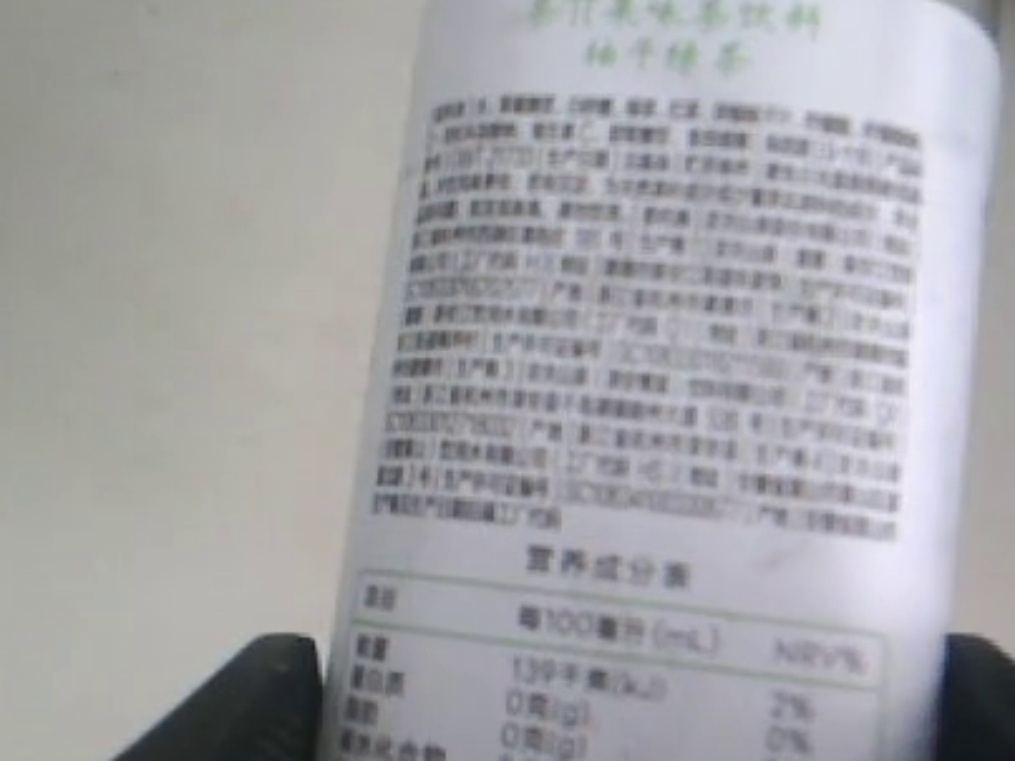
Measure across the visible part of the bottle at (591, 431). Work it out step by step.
Real size ≈ 5.2 cm
Endpoints: (369, 413), (959, 462)
Size in the image = √((959 - 369)² + (462 - 413)²) = 592 px
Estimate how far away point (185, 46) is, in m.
0.294
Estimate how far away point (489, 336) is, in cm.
10.5
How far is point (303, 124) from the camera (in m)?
0.295
